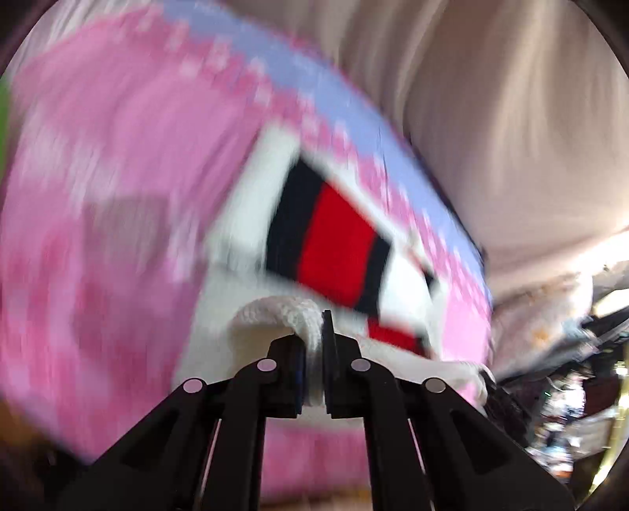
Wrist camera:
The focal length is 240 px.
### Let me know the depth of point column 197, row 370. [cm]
Approx. 17.2 centimetres

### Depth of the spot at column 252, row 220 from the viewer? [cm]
Approx. 24.7 centimetres

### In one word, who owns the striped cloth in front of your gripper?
Unknown

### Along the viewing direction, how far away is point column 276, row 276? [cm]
Approx. 25.2 centimetres

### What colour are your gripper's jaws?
My gripper's jaws are black.

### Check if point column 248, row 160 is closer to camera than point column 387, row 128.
Yep

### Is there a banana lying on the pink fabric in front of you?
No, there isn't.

